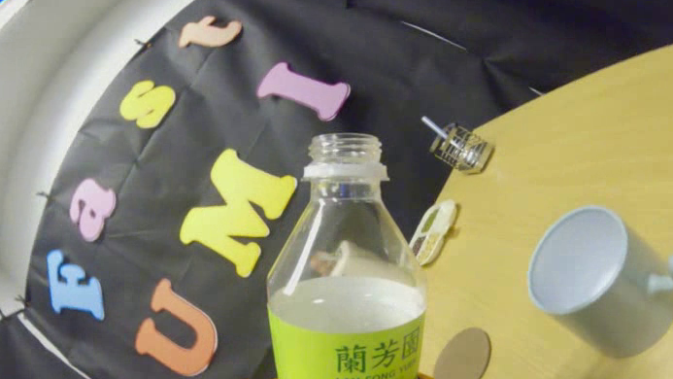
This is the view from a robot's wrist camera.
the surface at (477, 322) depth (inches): 11.8
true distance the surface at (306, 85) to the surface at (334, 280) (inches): 37.2
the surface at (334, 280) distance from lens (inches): 3.6
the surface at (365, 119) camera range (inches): 35.8
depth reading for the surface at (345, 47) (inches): 37.6
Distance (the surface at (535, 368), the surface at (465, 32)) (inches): 41.8
